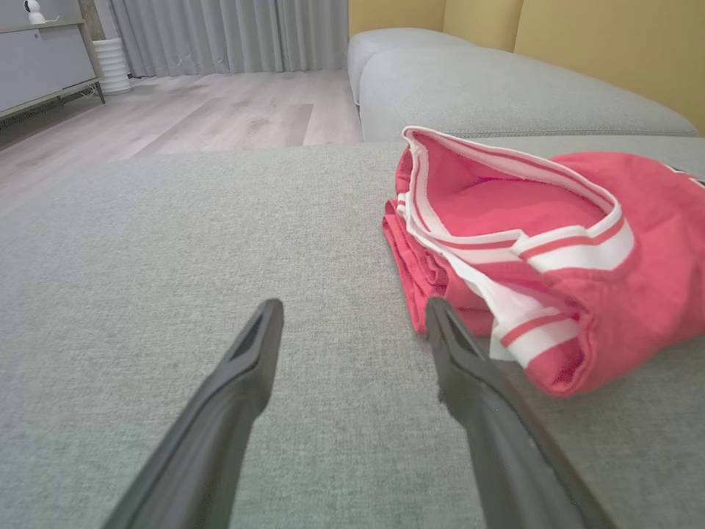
Distance from the surface at (346, 173) to the surface at (617, 70)? Answer in a sentence.
That's roughly 956 millimeters.
What depth does the camera see the garment located at (580, 242) at? Tell me briefly.
About 129 millimeters.
Which object has the greater depth, the surface at (137, 414) or the surface at (264, 179)? Answer in a sentence.
The surface at (264, 179) is more distant.
Is the surface at (151, 47) or the surface at (346, 173) the nearer one? Answer in a sentence.
The surface at (346, 173) sits closer.
camera to the surface at (165, 416) distance pls
Tell me briefly.
Close to 147 millimeters.
